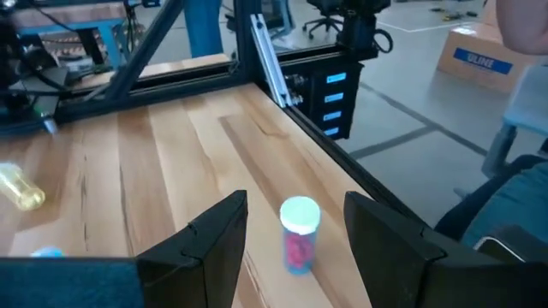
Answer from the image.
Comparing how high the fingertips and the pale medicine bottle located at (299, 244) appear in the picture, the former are higher.
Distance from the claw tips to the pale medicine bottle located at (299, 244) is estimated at 9.5 centimeters.
